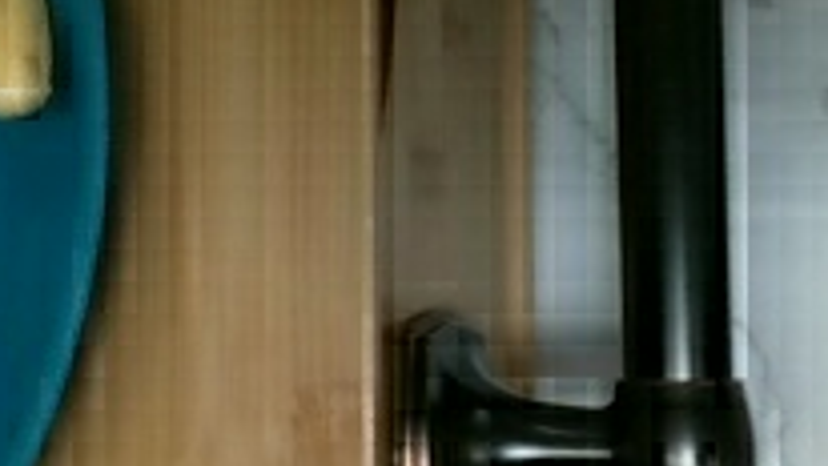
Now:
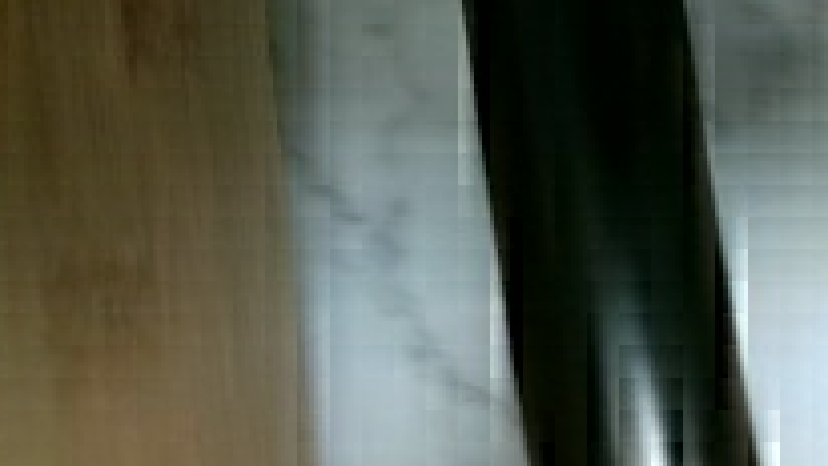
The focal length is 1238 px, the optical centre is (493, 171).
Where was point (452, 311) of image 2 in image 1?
hidden
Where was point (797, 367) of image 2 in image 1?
out of view
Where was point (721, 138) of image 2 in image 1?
out of view
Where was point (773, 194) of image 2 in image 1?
out of view
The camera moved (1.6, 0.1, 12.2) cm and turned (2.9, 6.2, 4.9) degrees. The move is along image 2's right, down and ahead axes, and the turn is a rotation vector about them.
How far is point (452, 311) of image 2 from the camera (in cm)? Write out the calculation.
Match in image 1: hidden, so can't triangulate
Depth ≈ 20.4 cm
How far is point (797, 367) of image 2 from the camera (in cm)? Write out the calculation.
Match in image 1: out of view, so can't triangulate
Depth ≈ 19.5 cm
